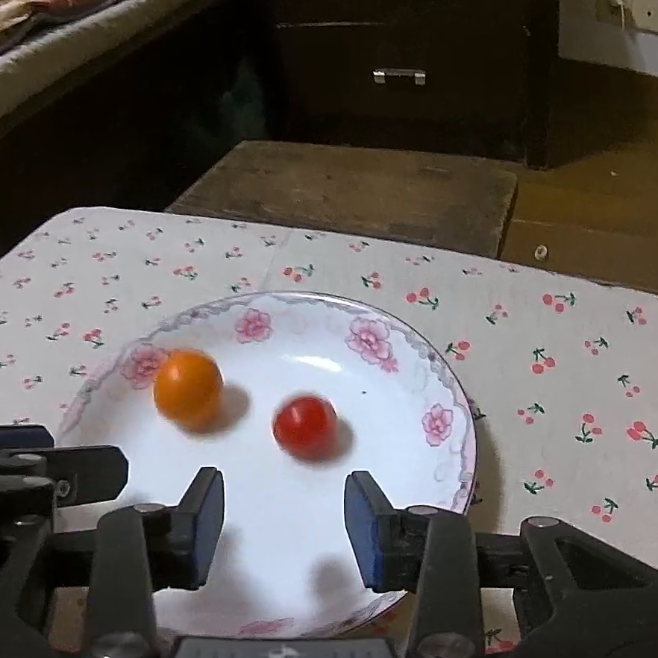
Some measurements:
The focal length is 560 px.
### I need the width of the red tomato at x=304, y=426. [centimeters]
2.8 cm

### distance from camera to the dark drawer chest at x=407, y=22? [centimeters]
82.1 cm

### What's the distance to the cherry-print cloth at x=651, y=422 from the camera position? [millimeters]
236 mm

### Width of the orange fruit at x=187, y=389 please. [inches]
1.3 in

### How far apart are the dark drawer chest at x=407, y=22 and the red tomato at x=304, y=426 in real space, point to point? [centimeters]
86.3 cm

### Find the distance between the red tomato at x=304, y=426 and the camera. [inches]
9.5 in

